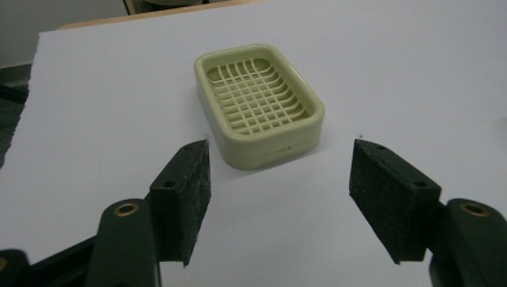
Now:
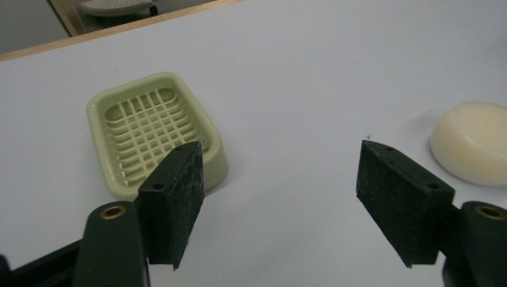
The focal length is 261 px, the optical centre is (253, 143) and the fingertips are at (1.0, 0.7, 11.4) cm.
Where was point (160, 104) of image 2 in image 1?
[255, 72]
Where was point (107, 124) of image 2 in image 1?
[209, 82]
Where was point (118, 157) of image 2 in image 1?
[224, 111]
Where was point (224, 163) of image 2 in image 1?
[319, 130]
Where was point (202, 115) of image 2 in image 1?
[303, 84]
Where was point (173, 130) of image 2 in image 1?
[271, 96]
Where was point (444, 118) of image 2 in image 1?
out of view
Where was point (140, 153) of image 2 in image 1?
[241, 111]
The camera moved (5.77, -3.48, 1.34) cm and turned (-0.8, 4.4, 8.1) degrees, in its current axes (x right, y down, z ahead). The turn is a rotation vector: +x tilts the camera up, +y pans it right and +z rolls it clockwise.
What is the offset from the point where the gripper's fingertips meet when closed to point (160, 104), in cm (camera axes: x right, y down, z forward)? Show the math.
In image 1: (255, 72)
Lens distortion: small
Without the rotation = (255, 72) rotated by (0.8, -4.4, -8.1) degrees = (225, 70)
Shift in x = 225 - 160 = 65 px
Pixels from centre = 225 - 253 = -28 px
Depth = (focal length * move right - pixels from centre * move ahead) / shift = (261 * 5.77 - (-28) * 1.34) / 65 = (1505.97 - (-37.52)) / 65 = 1543.49 / 65 = 23.7 cm
Right of the camera = (x - centre x) * depth / focal length = (160 - 253) * 23.7 / 261 = -8.4 cm
Down from the camera = (y - centre y) * depth / focal length = (104 - 143) * 23.7 / 261 = -3.5 cm
Offset = (right, down, depth) - fingertips = (-8.4, -3.5, 23.7) - (1.0, 0.7, 11.4) = (-9.4, -4.2, 12.3) cm
Between the fingers? no
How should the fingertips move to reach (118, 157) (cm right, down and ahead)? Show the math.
In image 1: (224, 111)
Lens distortion: small
Without the rotation = (224, 111) rotated by (0.8, -4.4, -8.1) degrees = (199, 113)
Shift in x = 199 - 118 = 81 px
Pixels from centre = 199 - 253 = -54 px
Depth = (focal length * move right - pixels from centre * move ahead) / shift = (261 * 5.77 - (-54) * 1.34) / 81 = (1505.97 - (-72.36)) / 81 = 1578.33 / 81 = 19.5 cm
Right of the camera = (x - centre x) * depth / focal length = (118 - 253) * 19.5 / 261 = -10.1 cm
Down from the camera = (y - centre y) * depth / focal length = (157 - 143) * 19.5 / 261 = 1.0 cm
Offset = (right, down, depth) - fingertips = (-10.1, 1.0, 19.5) - (1.0, 0.7, 11.4) = (-11.1, 0.3, 8.1) cm
Between the fingers? no
